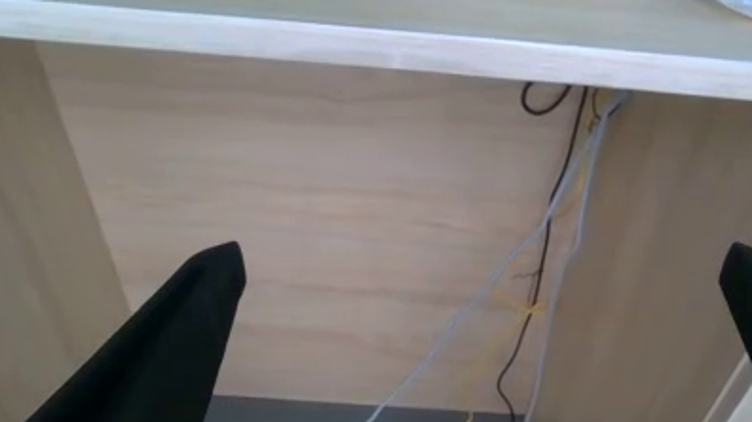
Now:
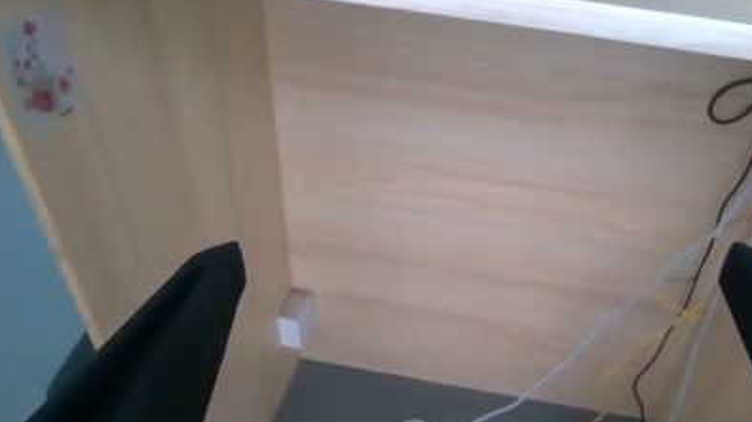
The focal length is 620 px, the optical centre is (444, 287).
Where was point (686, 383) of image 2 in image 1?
[545, 378]
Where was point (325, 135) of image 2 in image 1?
[126, 158]
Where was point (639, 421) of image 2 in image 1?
[509, 417]
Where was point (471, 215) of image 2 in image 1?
[300, 228]
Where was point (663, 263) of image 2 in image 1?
[505, 259]
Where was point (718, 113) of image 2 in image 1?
[532, 103]
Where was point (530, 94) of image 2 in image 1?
[331, 97]
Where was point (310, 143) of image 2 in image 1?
[111, 167]
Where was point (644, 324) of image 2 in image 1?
[498, 322]
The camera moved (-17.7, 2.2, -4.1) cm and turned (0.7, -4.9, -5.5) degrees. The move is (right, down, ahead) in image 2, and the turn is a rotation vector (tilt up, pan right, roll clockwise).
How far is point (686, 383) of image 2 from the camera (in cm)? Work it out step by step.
Match in image 1: (545, 378)
Lens distortion: small
With the camera's turn undone = (545, 378) rotated by (-0.7, 4.9, 5.5) degrees = (591, 399)
Disparity in x = 591 - 686 = -95 px
Pixels from centre = 591 - 444 = 147 px
Depth = (focal length * move right - pixels from centre * move ahead) / disparity = (620 * (-17.7) - 147 * (-4.1)) / (-95) = (-10974 - (-602.7)) / (-95) = -10371.3 / (-95) = 109.2 cm
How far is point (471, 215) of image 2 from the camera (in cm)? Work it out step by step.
Match in image 1: (300, 228)
Lens distortion: small
With the camera's turn undone = (300, 228) rotated by (-0.7, 4.9, 5.5) degrees = (361, 226)
Disparity in x = 361 - 471 = -110 px
Pixels from centre = 361 - 444 = -83 px
Depth = (focal length * move right - pixels from centre * move ahead) / disparity = (620 * (-17.7) - (-83) * (-4.1)) / (-110) = (-10974 - 340.3) / (-110) = -11314.3 / (-110) = 102.9 cm
